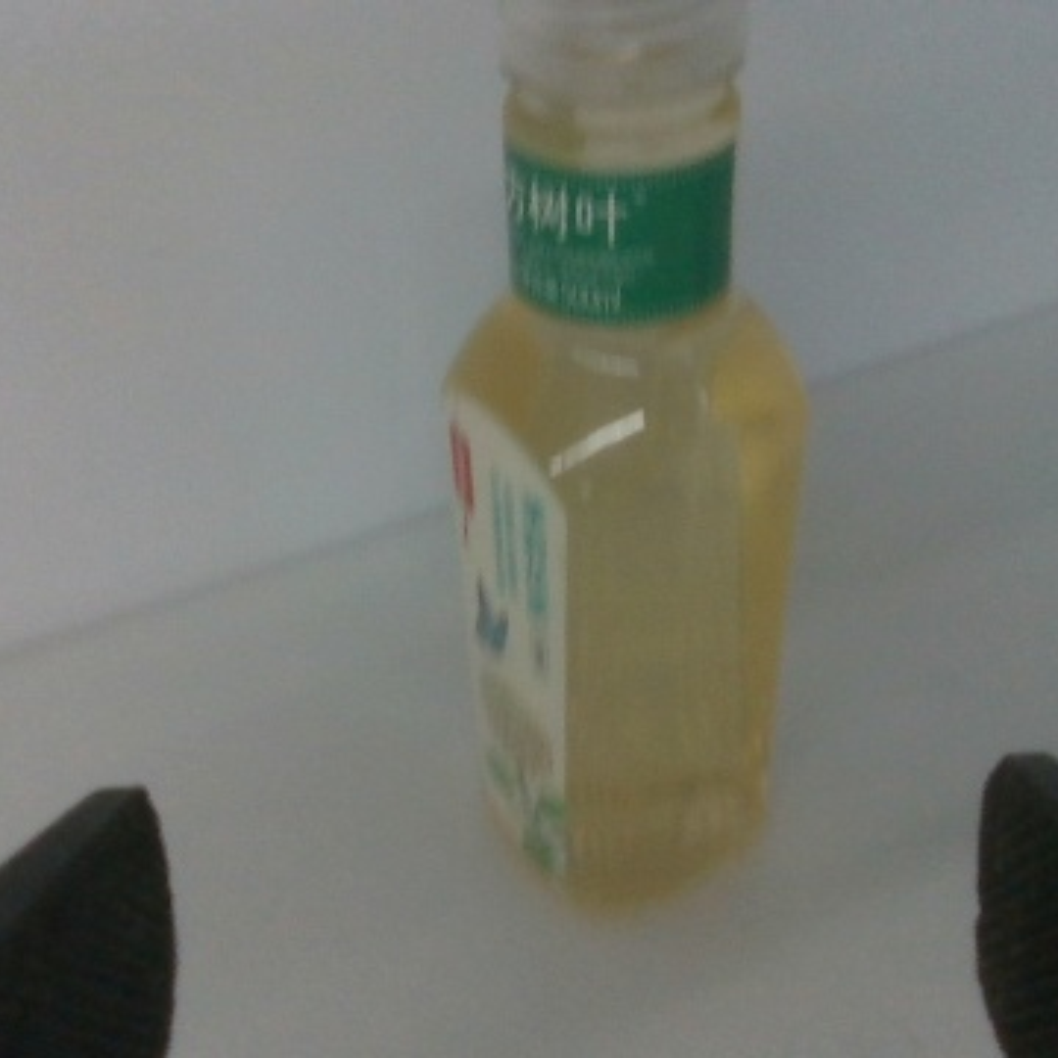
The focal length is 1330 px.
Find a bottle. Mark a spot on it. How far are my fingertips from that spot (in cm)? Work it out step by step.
Where the fingertips would meet: at (585, 875), depth ≈ 11.9 cm
Bottle: at (621, 386), depth ≈ 23.9 cm
Ahead = object depth - fingertip depth = 23.9 - 11.9 = 12.0 cm
Right of the fingertips ≈ 1.1 cm
Down from the fingertips ≈ -5.7 cm
Total distance = sqrt(ahead^2 + right^2 + down^2) = sqrt(12.0^2 + 1.1^2 + (-5.7)^2) = 13.3 cm
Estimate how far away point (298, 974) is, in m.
0.302
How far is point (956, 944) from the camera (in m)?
0.303
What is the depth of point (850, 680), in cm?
37.1
